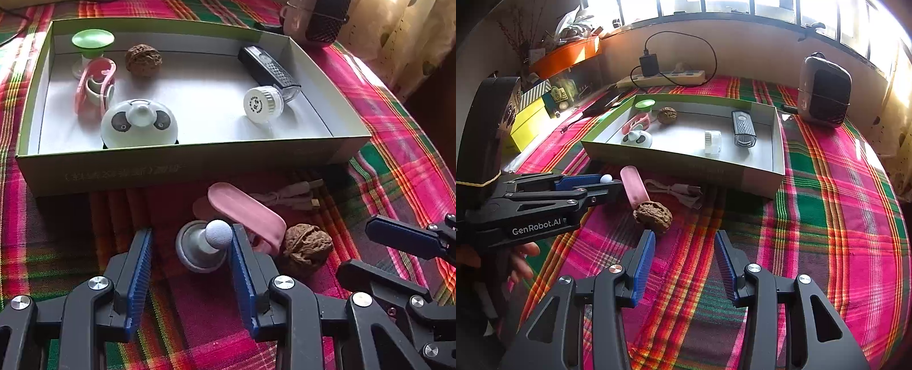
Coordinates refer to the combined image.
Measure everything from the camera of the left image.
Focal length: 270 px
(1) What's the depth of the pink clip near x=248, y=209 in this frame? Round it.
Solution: The distance between the camera and the pink clip near x=248, y=209 comes out to 13 centimetres.
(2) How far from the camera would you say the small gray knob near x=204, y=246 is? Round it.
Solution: The small gray knob near x=204, y=246 is at a depth of 11 centimetres.
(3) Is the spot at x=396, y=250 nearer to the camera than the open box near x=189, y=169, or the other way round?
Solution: Looking at the open box near x=189, y=169 and the spot at x=396, y=250, the camera sits closer to the open box near x=189, y=169.
